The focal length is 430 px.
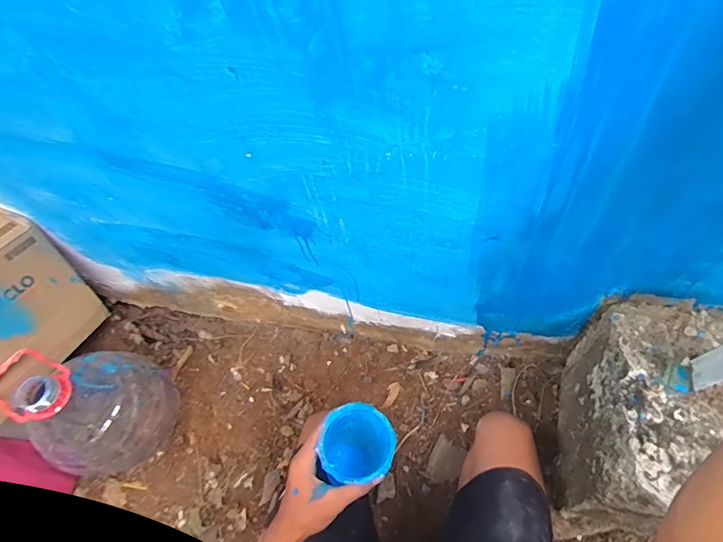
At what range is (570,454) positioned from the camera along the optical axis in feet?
2.249

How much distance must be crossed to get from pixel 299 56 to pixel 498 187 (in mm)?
250

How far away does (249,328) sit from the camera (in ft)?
3.399

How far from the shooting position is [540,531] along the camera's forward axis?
0.594m

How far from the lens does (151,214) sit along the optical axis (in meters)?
0.756

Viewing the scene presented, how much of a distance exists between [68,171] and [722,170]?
833 millimetres

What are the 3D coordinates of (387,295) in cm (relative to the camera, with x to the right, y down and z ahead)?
(5.1, 4.5, 80.1)

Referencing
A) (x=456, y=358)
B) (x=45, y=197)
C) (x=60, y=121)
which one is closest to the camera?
(x=60, y=121)

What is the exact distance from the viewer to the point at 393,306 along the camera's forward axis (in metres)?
0.839

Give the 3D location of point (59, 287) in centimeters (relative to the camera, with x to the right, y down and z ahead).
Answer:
(-58.9, 3.2, 91.3)

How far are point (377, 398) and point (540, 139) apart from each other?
2.231 ft

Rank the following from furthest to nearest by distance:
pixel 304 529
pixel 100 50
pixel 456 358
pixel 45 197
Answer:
pixel 456 358
pixel 45 197
pixel 304 529
pixel 100 50

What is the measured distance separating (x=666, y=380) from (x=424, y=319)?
0.430 m

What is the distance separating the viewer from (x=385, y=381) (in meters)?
0.945

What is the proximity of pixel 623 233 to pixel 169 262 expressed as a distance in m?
0.797

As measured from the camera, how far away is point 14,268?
0.839 meters

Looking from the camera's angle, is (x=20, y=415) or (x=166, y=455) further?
(x=166, y=455)

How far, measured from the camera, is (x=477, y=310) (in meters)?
0.762

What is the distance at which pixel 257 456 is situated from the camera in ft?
3.096

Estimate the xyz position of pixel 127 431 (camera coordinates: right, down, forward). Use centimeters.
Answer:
(-46.1, 32.0, 90.9)

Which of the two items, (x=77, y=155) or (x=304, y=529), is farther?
(x=77, y=155)

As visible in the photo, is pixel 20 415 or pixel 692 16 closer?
pixel 692 16

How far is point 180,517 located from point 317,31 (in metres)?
0.987
